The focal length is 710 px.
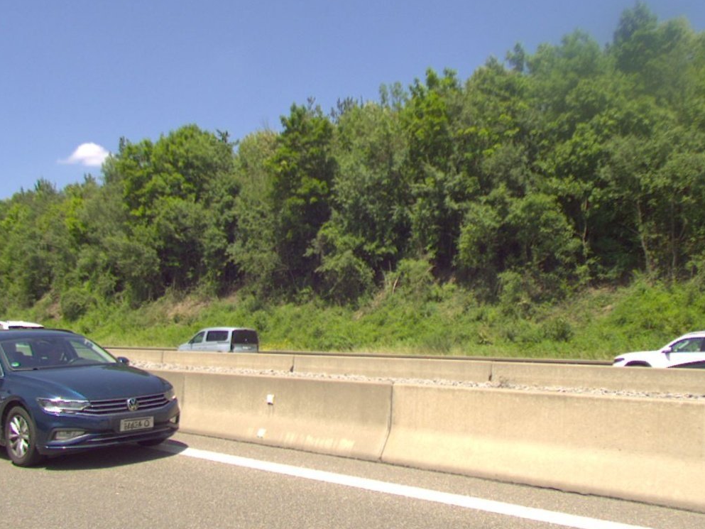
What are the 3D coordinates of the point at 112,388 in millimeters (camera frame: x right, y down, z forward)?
(-2777, 1383, 7947)

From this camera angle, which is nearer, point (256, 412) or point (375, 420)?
point (375, 420)

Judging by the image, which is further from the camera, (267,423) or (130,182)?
(130,182)

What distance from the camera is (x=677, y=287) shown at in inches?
1319

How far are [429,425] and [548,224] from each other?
98.9ft

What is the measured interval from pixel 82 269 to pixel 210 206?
17.0 m

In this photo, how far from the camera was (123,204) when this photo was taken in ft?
205

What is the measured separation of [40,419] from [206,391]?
2.38 meters

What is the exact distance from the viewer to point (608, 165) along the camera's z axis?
36508 mm

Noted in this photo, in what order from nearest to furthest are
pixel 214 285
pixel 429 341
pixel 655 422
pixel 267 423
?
pixel 655 422
pixel 267 423
pixel 429 341
pixel 214 285

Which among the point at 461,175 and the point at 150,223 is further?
the point at 150,223

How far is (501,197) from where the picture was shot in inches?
1499

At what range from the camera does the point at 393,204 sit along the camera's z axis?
157 ft

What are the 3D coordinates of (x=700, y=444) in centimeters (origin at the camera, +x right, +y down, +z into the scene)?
(271, 137, 565)

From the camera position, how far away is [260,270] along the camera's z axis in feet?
159

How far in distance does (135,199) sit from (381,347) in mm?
32450

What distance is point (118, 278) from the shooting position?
202 feet

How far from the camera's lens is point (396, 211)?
44454 mm

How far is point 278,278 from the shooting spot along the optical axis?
50557 mm

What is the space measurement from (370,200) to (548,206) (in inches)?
496

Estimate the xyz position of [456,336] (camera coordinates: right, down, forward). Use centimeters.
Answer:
(535, 366, 3715)

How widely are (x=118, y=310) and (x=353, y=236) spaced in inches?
1039

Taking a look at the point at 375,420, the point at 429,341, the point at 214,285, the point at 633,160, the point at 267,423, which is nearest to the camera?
the point at 375,420
